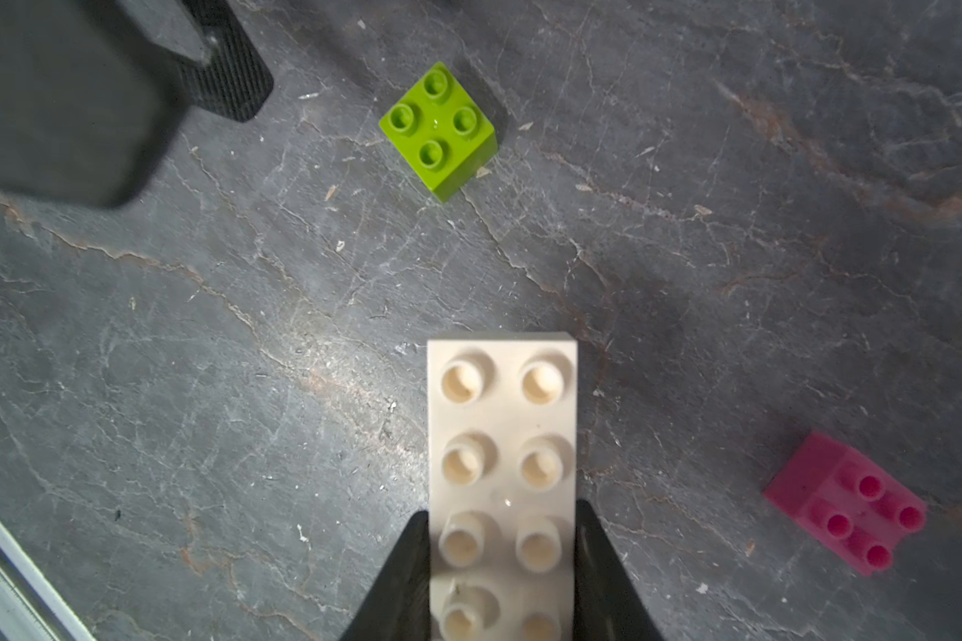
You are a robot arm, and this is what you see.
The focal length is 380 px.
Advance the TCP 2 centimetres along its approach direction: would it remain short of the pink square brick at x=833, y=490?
Yes
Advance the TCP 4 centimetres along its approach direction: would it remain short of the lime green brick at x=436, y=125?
Yes
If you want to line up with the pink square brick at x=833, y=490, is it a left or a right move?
It's right for the pink square brick at x=833, y=490.
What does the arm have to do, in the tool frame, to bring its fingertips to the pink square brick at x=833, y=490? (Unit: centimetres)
The gripper should go 12.0 centimetres to the right, 2.0 centimetres down and 3.3 centimetres forward.
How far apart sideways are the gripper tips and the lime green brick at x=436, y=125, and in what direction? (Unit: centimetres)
Close to 2.2 centimetres to the left.
